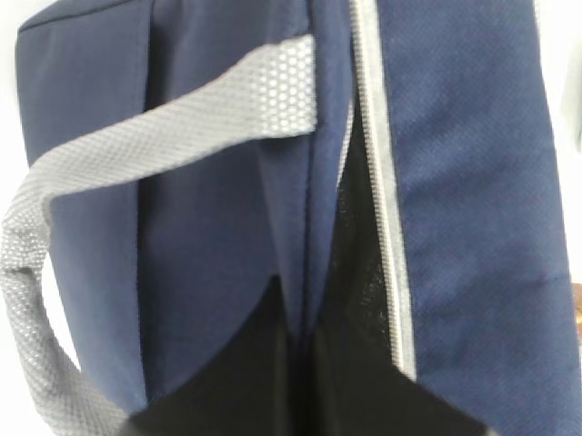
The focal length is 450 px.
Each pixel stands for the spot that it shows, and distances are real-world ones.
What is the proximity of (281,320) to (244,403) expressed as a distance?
0.101ft

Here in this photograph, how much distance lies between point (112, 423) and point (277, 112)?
11.7cm

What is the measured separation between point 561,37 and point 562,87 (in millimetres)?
41

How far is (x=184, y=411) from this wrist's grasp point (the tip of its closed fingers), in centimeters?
6.4

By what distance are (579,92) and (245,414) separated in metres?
0.434

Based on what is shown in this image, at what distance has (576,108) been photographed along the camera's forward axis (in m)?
0.389

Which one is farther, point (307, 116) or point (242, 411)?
point (307, 116)

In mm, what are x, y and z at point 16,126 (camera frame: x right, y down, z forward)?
(-160, -45, 264)

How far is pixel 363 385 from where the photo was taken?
69mm

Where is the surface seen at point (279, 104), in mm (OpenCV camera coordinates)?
(-2, -20, 90)

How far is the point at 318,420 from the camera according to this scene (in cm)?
7.4

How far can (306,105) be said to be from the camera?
0.299 ft

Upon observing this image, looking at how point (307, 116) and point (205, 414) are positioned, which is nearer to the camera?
point (205, 414)

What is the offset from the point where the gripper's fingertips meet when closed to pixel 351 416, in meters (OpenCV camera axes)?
(0.006, -0.004, -0.061)

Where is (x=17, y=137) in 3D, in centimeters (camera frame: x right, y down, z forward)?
(-16.1, -3.9, 26.6)

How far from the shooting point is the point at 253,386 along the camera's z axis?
0.222 ft

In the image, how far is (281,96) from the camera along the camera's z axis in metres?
0.090

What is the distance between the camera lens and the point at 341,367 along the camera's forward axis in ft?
0.246

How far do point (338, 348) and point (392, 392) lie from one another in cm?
1.6

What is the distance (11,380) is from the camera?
28.6 centimetres

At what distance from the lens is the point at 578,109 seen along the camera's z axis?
1.277 feet
